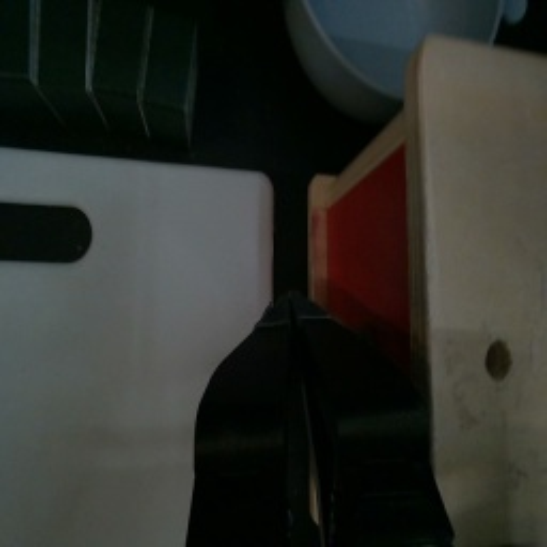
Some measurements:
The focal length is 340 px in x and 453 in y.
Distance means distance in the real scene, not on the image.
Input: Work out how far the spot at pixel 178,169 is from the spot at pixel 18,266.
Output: 0.096 metres
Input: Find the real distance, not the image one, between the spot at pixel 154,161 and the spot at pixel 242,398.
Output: 0.162 metres
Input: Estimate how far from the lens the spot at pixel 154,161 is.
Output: 0.205 metres
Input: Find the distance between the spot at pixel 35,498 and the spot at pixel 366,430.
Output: 0.188 metres
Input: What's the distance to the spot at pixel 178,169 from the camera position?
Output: 0.205 metres
